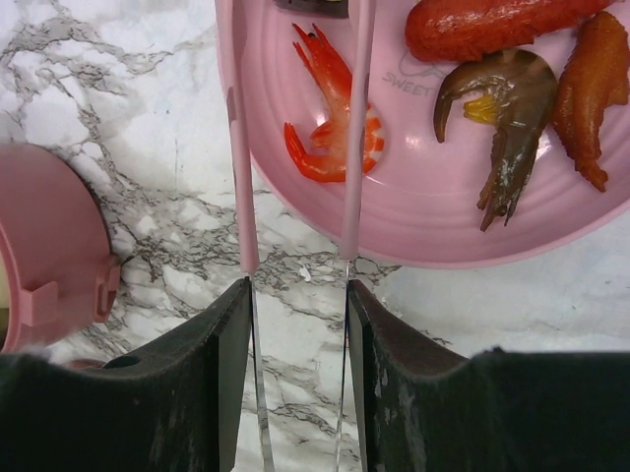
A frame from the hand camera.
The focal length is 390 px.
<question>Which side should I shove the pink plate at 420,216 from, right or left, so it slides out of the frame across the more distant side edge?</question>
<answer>right</answer>
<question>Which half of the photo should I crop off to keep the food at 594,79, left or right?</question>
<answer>left</answer>
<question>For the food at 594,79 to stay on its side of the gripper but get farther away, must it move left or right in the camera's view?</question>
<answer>right</answer>
